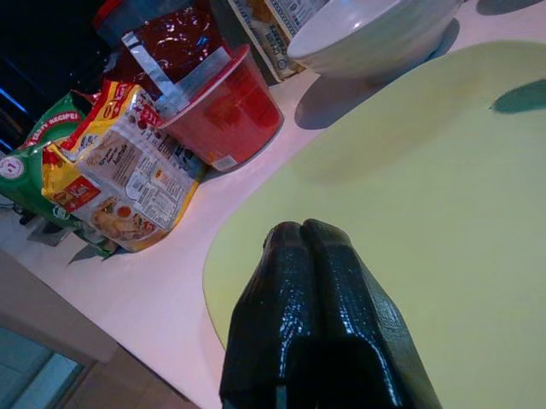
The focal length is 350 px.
pixel (179, 254) camera distance (millimetres)	334
distance from pixel (252, 110) to pixel (197, 135) (millimetres)	63
depth to pixel (244, 122) (millimetres)	362
3D dist pixel (343, 119) to pixel (244, 122) (millimetres)	130
pixel (95, 214) distance from lens (millimetres)	364
camera depth of pixel (152, 77) (millimetres)	424
pixel (252, 110) vs pixel (343, 119) depth delta (millimetres)	97
